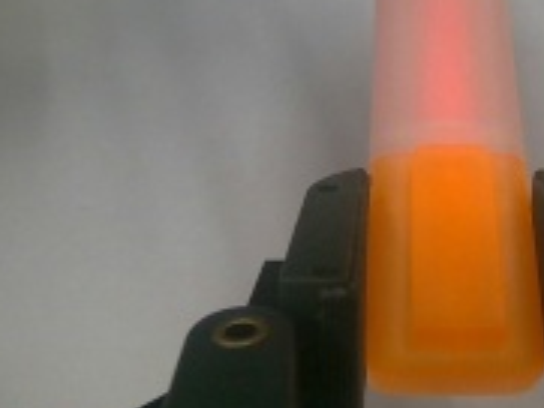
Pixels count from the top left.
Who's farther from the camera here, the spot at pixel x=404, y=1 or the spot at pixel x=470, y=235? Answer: the spot at pixel x=404, y=1
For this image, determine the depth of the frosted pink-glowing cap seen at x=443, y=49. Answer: 0.096 m
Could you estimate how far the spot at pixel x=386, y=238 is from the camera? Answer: 0.084 m
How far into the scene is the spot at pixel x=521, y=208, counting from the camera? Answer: 0.083 m
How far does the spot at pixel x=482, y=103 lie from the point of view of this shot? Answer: 0.091 m
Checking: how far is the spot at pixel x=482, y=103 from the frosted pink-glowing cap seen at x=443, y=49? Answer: 0.012 m
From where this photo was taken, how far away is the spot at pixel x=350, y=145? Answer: 0.184 m
